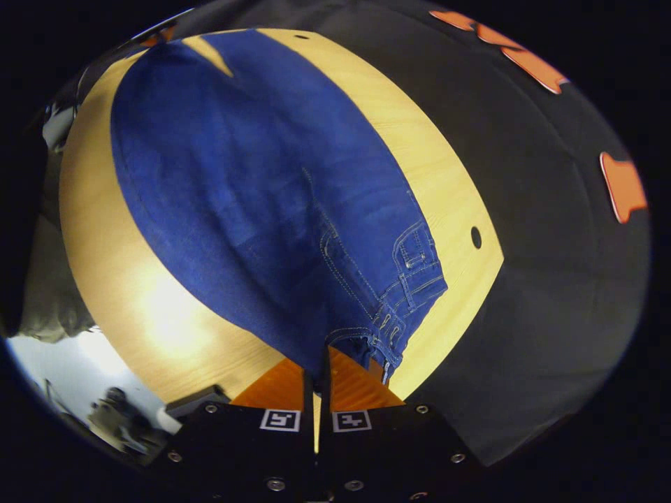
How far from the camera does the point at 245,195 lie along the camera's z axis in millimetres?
184

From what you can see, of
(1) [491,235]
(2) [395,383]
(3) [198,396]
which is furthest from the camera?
(1) [491,235]

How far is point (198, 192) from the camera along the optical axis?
0.529 ft

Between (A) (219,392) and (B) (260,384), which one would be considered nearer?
(B) (260,384)

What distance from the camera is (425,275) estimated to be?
284mm

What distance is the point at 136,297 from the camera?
0.129 m

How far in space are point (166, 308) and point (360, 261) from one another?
0.194 m

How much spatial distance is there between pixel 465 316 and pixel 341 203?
32.5 centimetres

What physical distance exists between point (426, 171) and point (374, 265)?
254mm

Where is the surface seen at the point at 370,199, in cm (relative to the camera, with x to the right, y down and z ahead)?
(4.3, -7.1, 26.1)

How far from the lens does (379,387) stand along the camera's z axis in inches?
3.52

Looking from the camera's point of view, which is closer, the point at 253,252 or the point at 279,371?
the point at 279,371

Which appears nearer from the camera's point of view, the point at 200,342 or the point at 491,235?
the point at 200,342

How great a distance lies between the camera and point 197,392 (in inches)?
5.29

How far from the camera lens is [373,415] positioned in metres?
0.061

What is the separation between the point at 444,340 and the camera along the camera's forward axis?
30.8cm

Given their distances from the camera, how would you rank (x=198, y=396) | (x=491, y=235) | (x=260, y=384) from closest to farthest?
(x=260, y=384)
(x=198, y=396)
(x=491, y=235)

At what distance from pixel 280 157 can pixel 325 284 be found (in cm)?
15.6

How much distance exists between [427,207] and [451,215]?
0.264ft

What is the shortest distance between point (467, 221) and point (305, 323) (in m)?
0.408

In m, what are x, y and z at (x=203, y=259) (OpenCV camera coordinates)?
(-0.103, 0.007, 0.154)

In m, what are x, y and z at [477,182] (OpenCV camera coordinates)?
(0.376, -0.205, 0.481)

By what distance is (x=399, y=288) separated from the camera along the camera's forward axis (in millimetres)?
256
